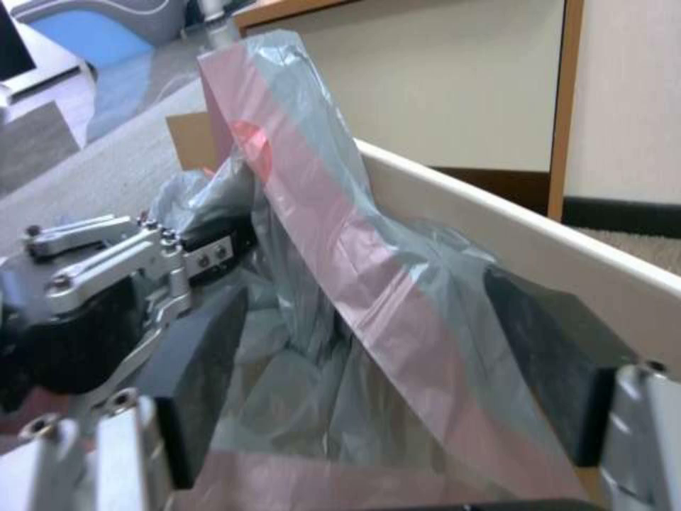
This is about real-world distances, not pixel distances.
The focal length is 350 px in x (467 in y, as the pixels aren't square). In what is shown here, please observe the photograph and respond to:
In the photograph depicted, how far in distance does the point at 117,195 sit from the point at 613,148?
1.67m

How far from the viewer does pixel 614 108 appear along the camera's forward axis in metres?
0.63

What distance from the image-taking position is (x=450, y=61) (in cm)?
37.0

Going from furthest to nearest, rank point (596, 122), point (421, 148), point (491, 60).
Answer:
point (596, 122) → point (421, 148) → point (491, 60)

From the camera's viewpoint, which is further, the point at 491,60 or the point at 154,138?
the point at 154,138

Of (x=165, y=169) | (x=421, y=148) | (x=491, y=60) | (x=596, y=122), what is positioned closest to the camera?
(x=491, y=60)

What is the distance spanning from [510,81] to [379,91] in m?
0.15

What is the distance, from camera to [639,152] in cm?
64.3

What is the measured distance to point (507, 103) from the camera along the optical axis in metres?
0.36

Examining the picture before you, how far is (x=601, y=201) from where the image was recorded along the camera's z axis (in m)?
0.71

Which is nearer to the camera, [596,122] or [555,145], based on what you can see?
[555,145]

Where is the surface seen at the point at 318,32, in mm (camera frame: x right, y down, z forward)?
(-27, -207, 421)

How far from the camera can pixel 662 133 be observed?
0.61m

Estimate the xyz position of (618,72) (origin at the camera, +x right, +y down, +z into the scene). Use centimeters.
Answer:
(48.8, -24.4, 59.9)

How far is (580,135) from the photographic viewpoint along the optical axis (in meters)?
0.67

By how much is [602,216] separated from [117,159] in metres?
1.97

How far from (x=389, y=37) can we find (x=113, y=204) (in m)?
1.42

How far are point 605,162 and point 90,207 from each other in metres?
1.73

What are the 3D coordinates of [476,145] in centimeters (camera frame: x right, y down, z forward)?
(15.9, -9.9, 40.5)

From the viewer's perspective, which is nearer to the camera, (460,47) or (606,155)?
(460,47)

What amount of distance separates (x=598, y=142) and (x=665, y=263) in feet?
0.69

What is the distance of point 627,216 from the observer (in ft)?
2.31

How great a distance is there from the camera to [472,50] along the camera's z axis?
1.162 feet
